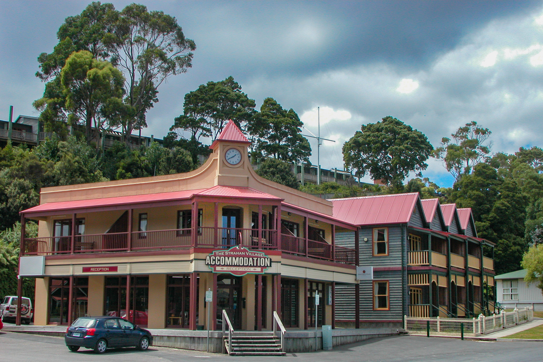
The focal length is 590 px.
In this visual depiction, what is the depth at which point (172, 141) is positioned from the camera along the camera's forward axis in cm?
6906

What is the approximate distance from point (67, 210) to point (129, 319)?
6017 millimetres

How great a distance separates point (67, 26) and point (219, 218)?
45.1m

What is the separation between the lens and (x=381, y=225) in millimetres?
34875

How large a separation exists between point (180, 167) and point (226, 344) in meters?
36.8

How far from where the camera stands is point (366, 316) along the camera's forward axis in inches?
1359

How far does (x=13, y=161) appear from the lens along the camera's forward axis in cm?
4816

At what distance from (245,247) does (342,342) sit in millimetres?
6942

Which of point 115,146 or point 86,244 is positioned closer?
point 86,244

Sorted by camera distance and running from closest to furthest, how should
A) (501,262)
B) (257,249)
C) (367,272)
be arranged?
(257,249) → (367,272) → (501,262)

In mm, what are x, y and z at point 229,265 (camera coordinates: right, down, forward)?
(-1691, 3430, 23797)

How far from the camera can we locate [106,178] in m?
53.7

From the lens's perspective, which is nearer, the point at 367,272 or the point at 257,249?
the point at 257,249

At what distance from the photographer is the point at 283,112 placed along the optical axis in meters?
73.6

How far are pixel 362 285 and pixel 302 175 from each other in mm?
43638

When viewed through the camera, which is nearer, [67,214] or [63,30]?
[67,214]

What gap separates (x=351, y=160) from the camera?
250 feet

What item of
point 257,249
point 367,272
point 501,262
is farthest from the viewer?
point 501,262

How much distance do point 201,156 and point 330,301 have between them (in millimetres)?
42690

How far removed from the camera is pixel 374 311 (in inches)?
1351

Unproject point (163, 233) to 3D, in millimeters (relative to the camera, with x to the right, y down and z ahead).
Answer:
(-5023, 2430, 27203)

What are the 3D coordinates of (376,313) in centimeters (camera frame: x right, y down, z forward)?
(612, 771, 3422)

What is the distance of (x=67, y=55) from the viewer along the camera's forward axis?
5962 cm
